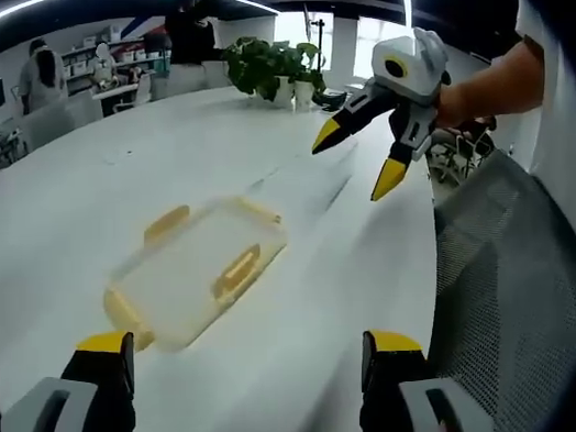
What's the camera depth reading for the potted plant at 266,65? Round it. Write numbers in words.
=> sixty-six centimetres
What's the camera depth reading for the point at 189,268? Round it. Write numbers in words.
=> twenty-one centimetres
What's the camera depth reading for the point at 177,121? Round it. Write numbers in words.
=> sixty-two centimetres
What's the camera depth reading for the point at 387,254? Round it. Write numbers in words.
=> twenty-six centimetres
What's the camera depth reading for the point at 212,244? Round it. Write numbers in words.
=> twenty-four centimetres
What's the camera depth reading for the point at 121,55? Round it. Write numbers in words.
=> three hundred twenty-one centimetres
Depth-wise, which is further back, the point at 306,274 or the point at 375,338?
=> the point at 306,274
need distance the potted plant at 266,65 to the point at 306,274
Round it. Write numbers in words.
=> seventy-two centimetres
